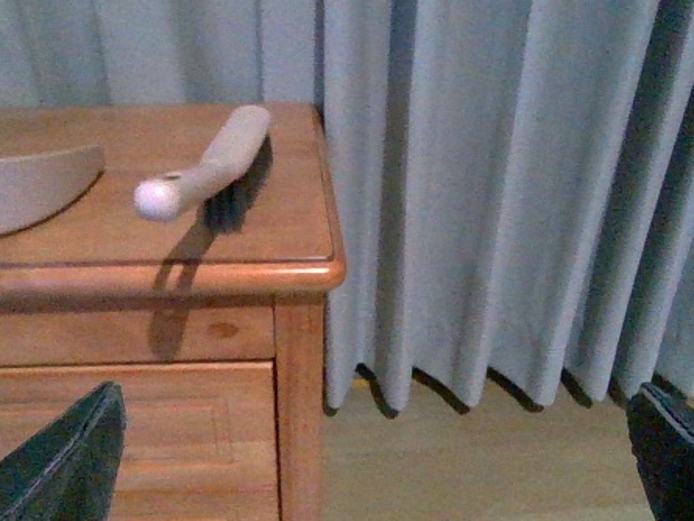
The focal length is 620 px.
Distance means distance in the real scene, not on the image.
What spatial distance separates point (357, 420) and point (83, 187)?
0.684 m

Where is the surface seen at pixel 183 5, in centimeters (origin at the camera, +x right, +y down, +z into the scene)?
(-20.4, -31.7, 76.3)

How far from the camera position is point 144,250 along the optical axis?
1.549 ft

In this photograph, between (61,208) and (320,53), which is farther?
(320,53)

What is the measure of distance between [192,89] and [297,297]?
455 millimetres

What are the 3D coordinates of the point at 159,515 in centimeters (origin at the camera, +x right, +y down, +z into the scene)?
(-18.5, 25.3, 60.2)

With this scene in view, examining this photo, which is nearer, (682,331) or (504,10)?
(504,10)

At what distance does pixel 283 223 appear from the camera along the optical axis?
52.1cm

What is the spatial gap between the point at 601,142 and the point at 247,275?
23.62 inches

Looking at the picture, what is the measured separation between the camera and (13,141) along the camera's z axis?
2.205ft

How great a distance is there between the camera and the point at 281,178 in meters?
0.602

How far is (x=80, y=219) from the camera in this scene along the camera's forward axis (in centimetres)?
51.5

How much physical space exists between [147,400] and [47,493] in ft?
1.578

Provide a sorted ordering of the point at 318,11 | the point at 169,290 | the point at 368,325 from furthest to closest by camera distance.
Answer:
the point at 368,325, the point at 318,11, the point at 169,290

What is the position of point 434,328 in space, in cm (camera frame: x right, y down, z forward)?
(14.6, 11.5, 105.6)

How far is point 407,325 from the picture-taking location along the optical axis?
98.8cm

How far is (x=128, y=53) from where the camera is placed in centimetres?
77.7

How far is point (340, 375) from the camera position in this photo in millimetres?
1045

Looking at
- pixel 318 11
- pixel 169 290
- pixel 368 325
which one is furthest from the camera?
pixel 368 325

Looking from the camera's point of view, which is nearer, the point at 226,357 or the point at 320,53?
the point at 226,357

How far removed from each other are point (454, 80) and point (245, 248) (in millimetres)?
468

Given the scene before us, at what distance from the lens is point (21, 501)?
0.071 meters

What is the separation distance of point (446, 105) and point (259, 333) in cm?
46.9
